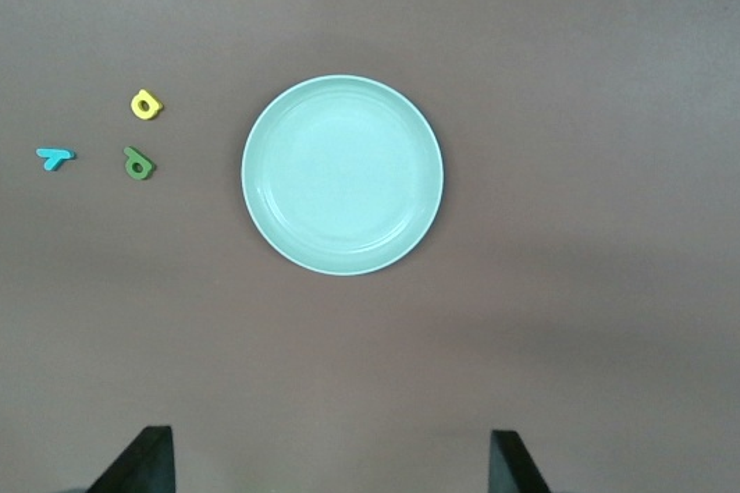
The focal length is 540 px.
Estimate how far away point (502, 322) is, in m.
0.60
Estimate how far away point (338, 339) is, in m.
0.61
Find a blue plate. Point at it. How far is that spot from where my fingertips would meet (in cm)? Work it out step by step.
Where the fingertips would meet: pixel (336, 442), depth ≈ 16.4 cm
Blue plate: pixel (342, 160), depth ≈ 54.7 cm
Ahead = object depth - fingertip depth = 54.7 - 16.4 = 38.3 cm
Right of the fingertips ≈ -1.9 cm
Down from the fingertips ≈ -14.6 cm
Distance = √(ahead² + right² + down²) = √(38.3² + (-1.9)² + (-14.6)²) = 41.0 cm
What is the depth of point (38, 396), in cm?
64.1
